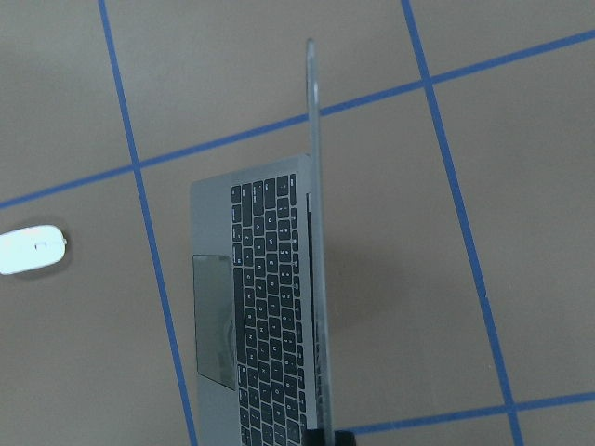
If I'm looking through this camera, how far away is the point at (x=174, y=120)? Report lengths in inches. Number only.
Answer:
21.8
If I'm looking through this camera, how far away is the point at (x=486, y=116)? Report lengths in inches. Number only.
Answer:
18.7
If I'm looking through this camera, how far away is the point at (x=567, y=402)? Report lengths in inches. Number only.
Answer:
18.2
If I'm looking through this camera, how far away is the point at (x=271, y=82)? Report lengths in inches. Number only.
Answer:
20.9
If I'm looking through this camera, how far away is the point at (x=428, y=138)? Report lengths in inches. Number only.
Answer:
19.3
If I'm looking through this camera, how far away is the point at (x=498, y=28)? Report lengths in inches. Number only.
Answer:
18.5
